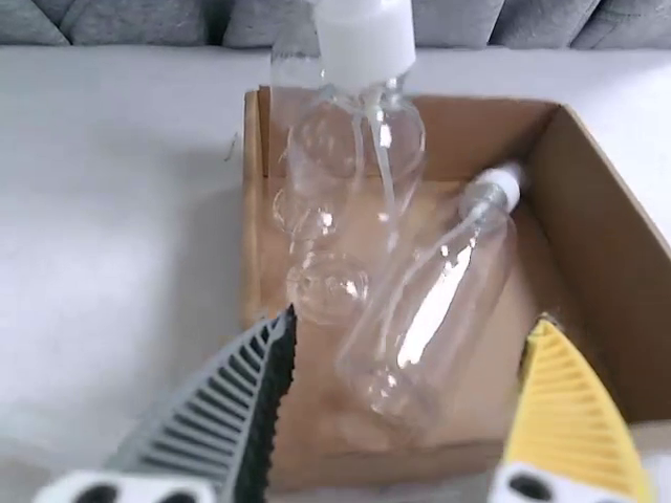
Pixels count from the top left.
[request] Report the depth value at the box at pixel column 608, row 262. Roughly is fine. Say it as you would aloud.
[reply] two hundred three millimetres
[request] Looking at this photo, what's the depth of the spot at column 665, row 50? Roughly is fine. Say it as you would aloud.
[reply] four hundred thirty-four millimetres
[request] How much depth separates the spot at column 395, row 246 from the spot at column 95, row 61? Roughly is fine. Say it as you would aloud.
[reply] eighty-seven millimetres
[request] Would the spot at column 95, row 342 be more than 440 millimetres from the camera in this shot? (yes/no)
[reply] no
